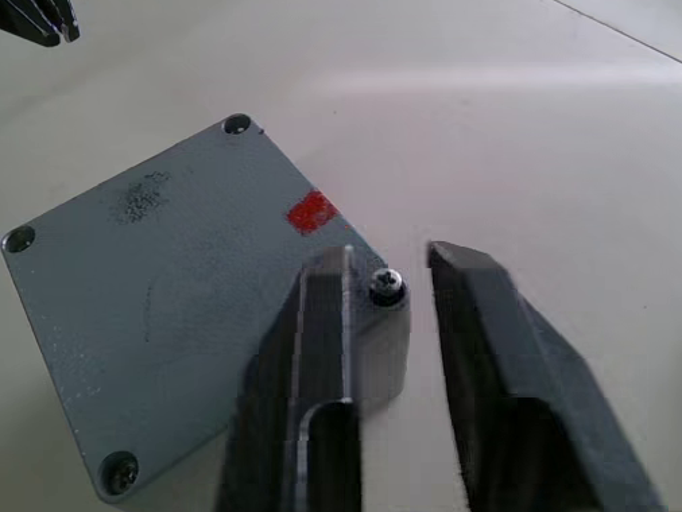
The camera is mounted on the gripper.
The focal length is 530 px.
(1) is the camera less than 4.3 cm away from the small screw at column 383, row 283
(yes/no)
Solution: No
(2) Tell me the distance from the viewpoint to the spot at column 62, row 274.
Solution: 12.4 cm
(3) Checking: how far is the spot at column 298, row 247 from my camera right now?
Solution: 12.1 cm
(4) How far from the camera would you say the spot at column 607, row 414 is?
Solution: 6.3 cm
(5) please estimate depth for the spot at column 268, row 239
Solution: 12.3 cm
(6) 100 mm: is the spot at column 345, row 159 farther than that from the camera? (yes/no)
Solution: Yes
